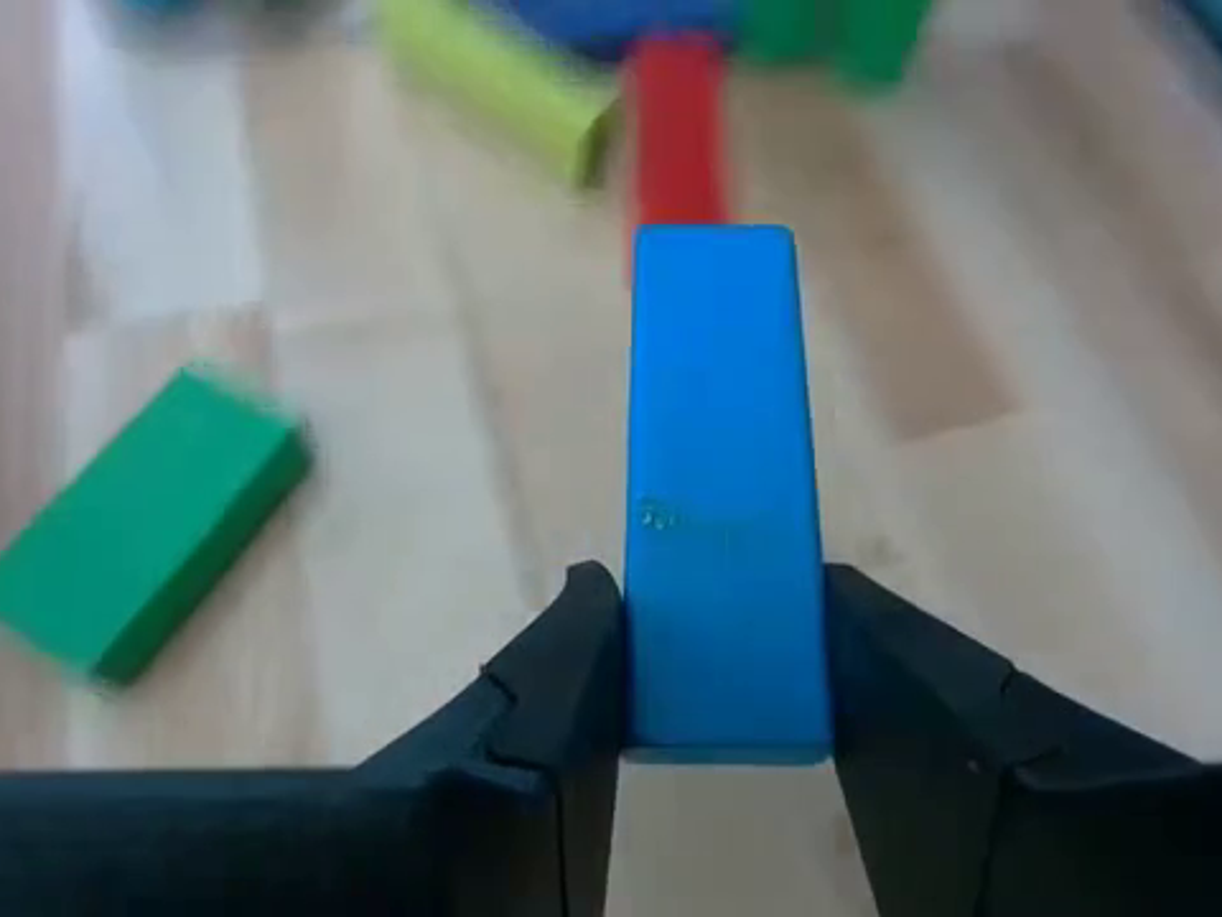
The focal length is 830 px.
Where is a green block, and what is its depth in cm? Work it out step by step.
Pixel: (103, 574)
Edge pixels: (38, 648), (254, 397)
Size in the image = √((254 − 38)² + (648 − 397)²) = 331 px
Real size ≈ 5.9 cm
Distance = focal length × real size / size in the image = 830 × 5.9 / 331 = 14.8 cm
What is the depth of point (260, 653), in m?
0.160
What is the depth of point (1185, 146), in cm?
26.9
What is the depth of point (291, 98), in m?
0.226
